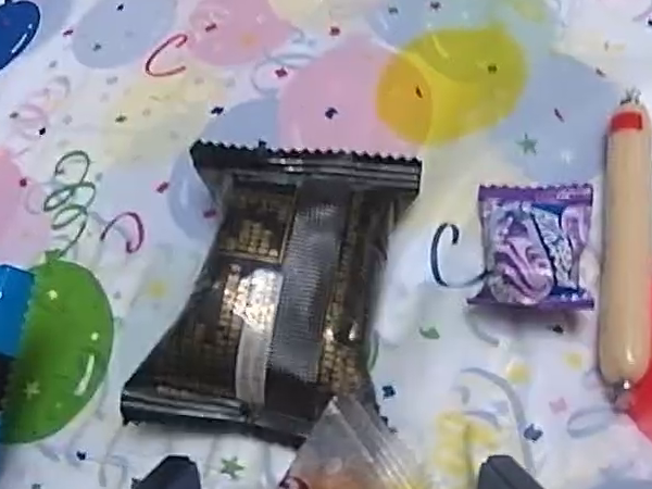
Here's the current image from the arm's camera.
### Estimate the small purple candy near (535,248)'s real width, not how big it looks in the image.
2.6 centimetres.

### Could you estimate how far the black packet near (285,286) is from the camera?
17.1 centimetres.

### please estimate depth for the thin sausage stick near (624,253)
18.4 centimetres.

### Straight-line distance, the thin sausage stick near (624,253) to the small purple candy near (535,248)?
2.2 centimetres.

